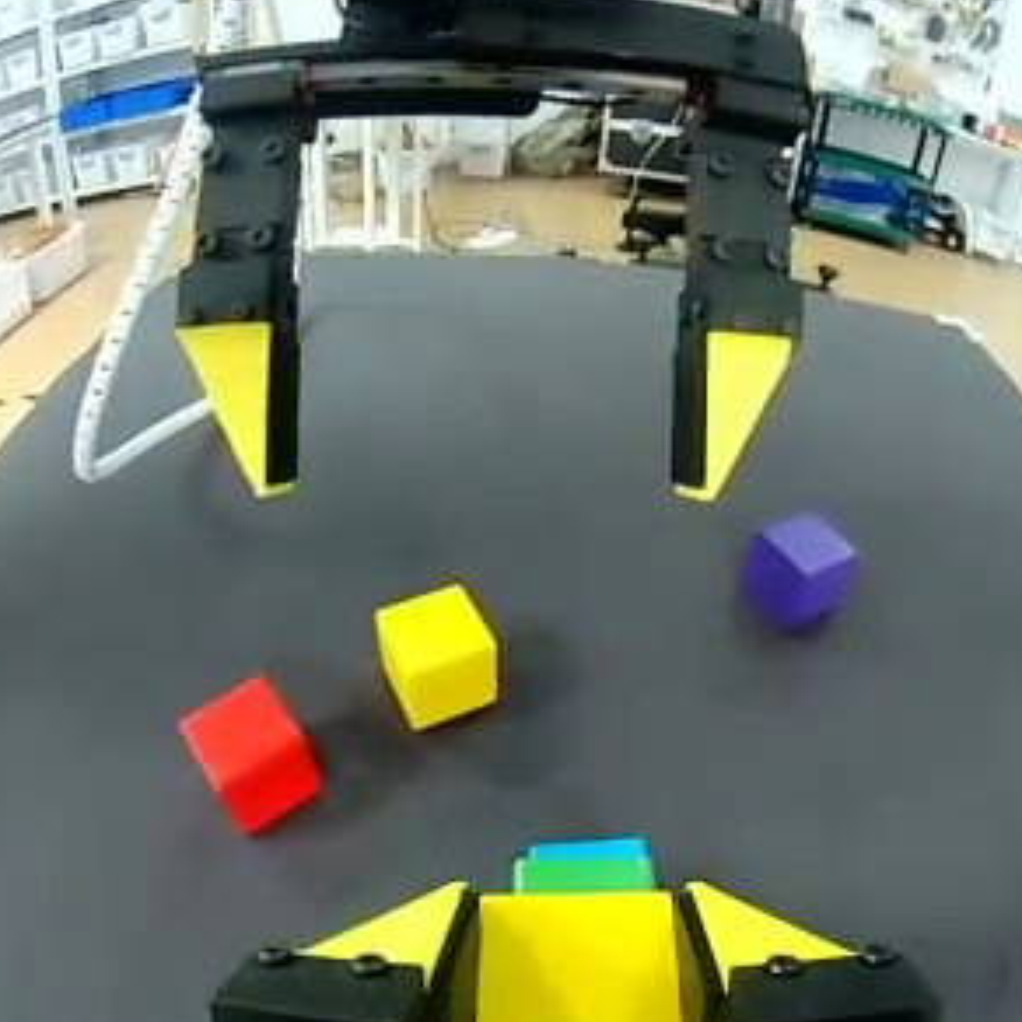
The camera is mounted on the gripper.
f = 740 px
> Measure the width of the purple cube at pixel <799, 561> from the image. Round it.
Maybe 4 centimetres.
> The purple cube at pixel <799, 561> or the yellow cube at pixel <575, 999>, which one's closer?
The yellow cube.
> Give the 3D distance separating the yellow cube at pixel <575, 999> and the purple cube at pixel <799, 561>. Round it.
approx 20 centimetres
